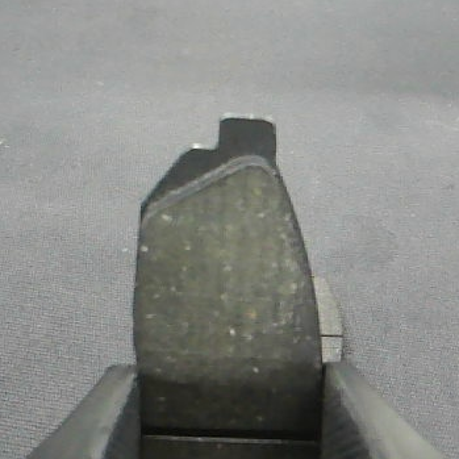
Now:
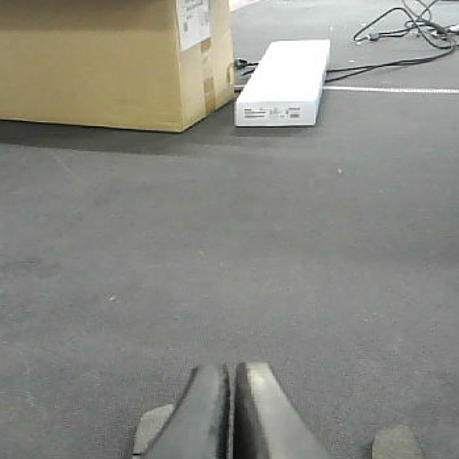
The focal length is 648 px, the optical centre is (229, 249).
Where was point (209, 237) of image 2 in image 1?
[108, 64]
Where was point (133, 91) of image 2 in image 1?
out of view
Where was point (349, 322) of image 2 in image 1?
hidden
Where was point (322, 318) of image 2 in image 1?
hidden
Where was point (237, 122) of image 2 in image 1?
out of view
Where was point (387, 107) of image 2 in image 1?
out of view
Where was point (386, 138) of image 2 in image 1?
out of view
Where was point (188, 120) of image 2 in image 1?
out of view
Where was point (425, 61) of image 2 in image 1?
out of view
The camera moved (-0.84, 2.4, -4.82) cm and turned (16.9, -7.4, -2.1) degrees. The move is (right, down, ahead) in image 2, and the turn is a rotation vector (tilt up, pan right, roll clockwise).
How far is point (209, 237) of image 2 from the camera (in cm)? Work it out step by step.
Match in image 1: (108, 64)
Lens distortion: small
Corrected for the turn = (108, 64) rotated by (-16.9, 7.4, 2.1) degrees = (200, 259)
Disparity in y = 259 - 237 = 22 px
Pixels from centre = 259 - 249 = 10 px
Depth = (focal length * move down - pixels from centre * move ahead) / disparity = (648 * 2.4 - 10 * (-4.82)) / 22 = (1555.2 - (-48.2)) / 22 = 1603.4 / 22 = 72.9 cm
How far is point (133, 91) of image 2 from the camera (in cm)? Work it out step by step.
Match in image 1: out of view, so can't triangulate
Depth: about 111.3 cm
